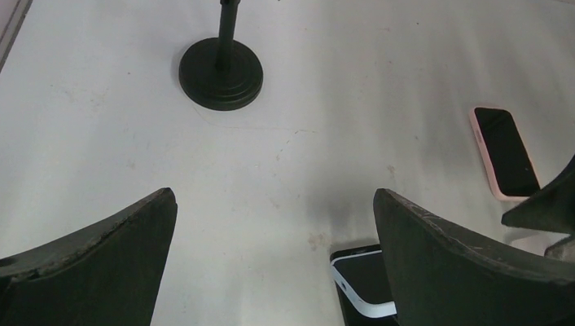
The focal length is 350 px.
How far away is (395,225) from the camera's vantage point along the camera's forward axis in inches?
4.87

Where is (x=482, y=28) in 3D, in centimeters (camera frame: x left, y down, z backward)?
(-36.1, -24.8, -64.8)

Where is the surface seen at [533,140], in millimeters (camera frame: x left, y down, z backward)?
(-391, -36, -561)

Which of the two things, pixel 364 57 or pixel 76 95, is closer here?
pixel 76 95

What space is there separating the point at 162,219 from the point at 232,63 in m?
0.369

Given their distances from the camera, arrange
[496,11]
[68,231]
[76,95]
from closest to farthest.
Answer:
[68,231]
[76,95]
[496,11]

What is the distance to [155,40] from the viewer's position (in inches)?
18.62

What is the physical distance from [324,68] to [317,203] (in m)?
0.212

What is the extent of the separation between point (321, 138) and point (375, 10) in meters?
0.287

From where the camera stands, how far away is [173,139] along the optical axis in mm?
421

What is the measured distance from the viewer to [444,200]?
477 millimetres

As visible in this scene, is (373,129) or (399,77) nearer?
(373,129)

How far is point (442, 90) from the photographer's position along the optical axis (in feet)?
1.835

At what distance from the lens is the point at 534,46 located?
2.180ft

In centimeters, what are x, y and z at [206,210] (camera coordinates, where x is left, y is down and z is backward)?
(9.2, 5.4, -39.7)

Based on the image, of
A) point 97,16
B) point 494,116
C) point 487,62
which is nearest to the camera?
point 97,16

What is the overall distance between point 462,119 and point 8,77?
62.1 centimetres

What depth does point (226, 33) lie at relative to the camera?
0.397 metres

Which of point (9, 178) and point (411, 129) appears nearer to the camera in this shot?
point (9, 178)

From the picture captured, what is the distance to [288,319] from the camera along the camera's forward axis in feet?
1.224

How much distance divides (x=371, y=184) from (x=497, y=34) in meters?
0.432

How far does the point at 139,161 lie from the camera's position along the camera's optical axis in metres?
0.401

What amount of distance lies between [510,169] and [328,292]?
0.328 metres
